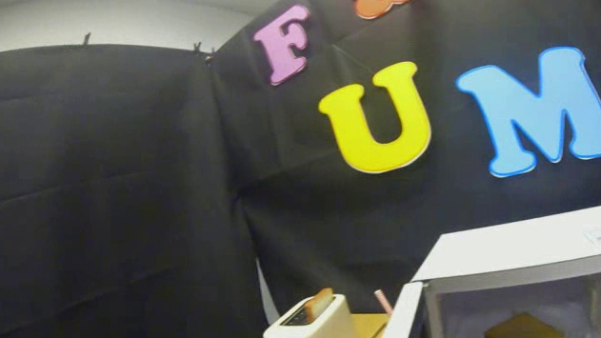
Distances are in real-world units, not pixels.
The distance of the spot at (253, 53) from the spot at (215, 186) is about 625 mm.
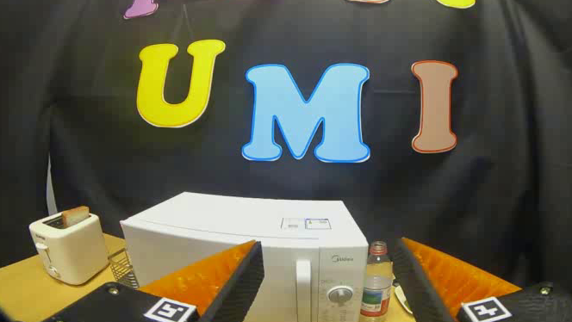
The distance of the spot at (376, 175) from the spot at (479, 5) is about 757 mm.
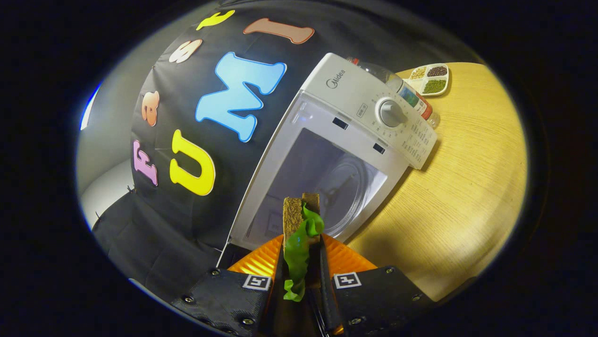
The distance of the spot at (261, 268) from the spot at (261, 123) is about 528 mm.
